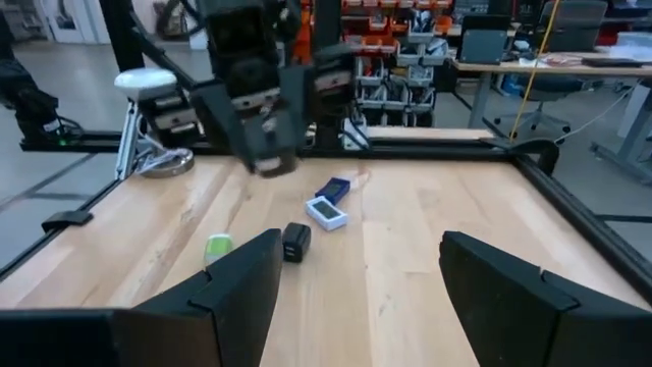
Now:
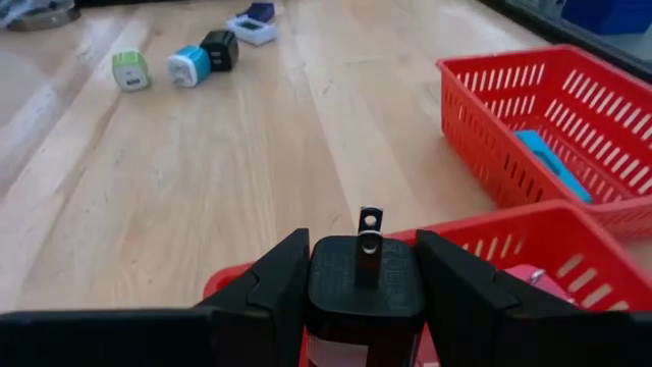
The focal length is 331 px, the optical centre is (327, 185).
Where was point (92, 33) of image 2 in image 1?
[198, 186]
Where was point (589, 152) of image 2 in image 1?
out of view
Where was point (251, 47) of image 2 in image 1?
[322, 233]
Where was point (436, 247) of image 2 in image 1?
on the gripper
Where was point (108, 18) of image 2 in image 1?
[214, 170]
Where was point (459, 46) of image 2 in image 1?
hidden
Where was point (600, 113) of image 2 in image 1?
out of view
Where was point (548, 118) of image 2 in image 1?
out of view
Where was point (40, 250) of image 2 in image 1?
out of view
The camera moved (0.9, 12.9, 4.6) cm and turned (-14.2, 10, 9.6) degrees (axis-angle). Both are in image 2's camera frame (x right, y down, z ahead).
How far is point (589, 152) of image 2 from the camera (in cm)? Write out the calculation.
Match in image 1: out of view, so can't triangulate
Estimated depth: about 23.7 cm
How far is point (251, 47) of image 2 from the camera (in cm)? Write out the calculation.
Match in image 1: (322, 233)
Lens distortion: small
Corrected for the turn = (322, 233) rotated by (14.2, -10, -9.6) degrees = (265, 156)
Disparity in y = 156 - 47 = 109 px
Pixels from centre = 156 - 185 = -29 px
Depth = (focal length * move down - pixels from centre * move ahead) / disparity = (331 * 12.9 - (-29) * 4.6) / 109 = (4269.9 - (-133.4)) / 109 = 4403.3 / 109 = 40.4 cm
